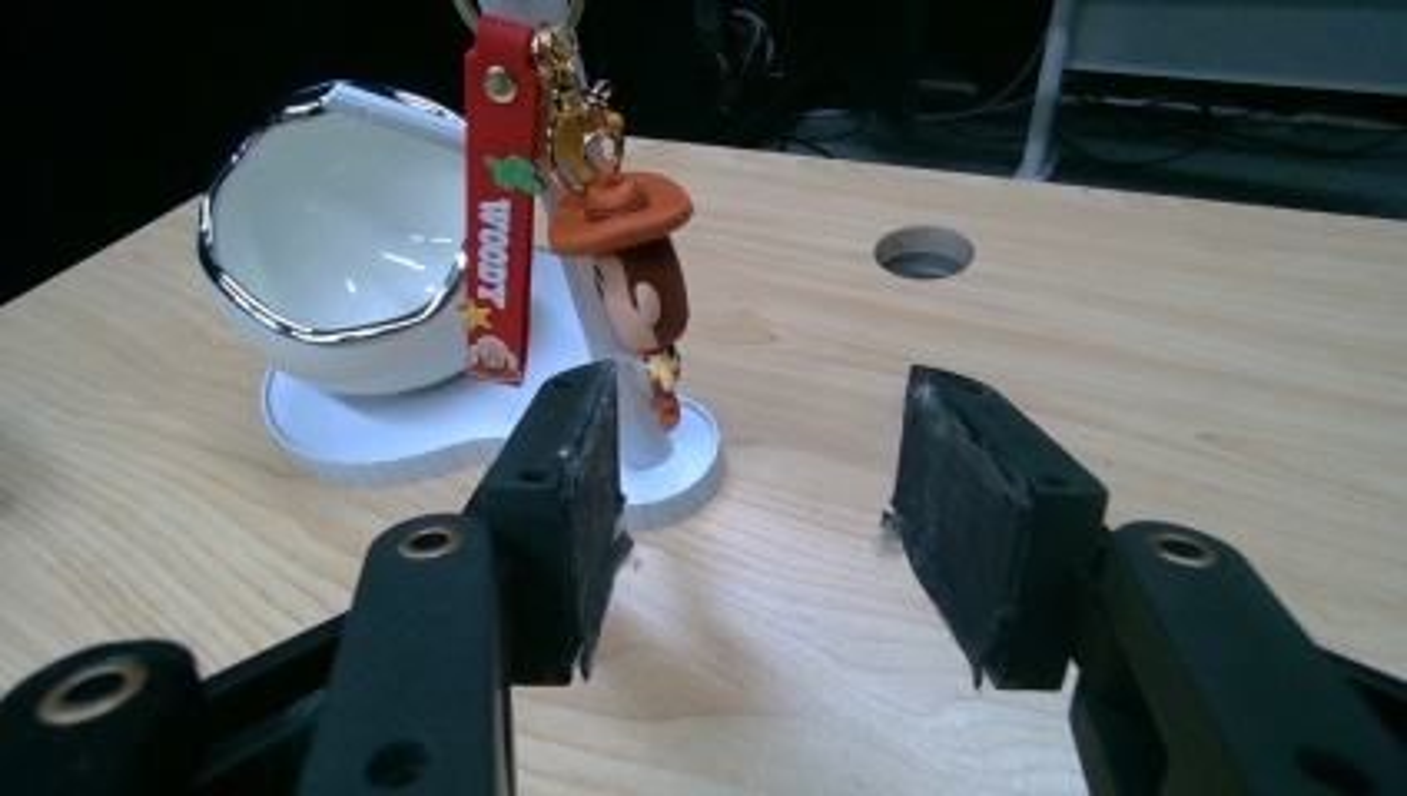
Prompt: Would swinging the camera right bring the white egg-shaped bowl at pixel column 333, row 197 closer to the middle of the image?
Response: No

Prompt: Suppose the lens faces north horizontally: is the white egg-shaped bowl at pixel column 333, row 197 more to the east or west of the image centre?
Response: West

